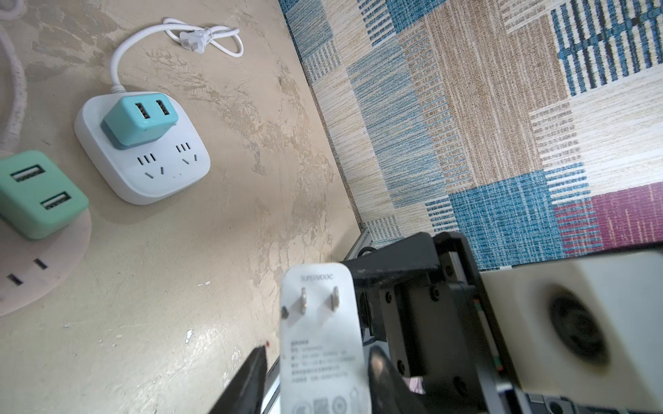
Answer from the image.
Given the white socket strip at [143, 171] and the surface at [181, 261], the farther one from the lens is the surface at [181, 261].
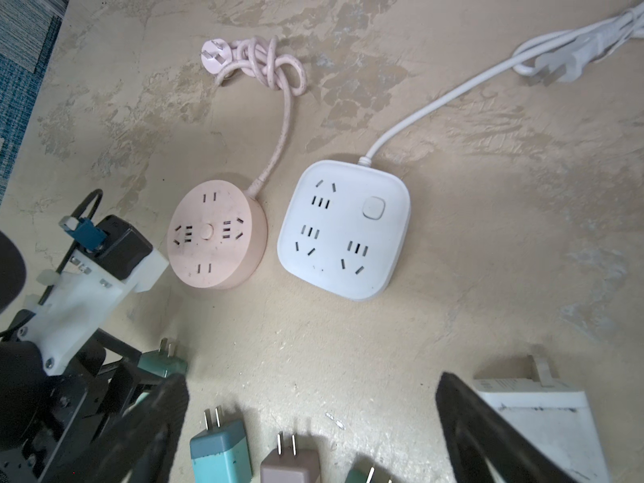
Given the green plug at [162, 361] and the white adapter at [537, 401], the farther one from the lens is the green plug.
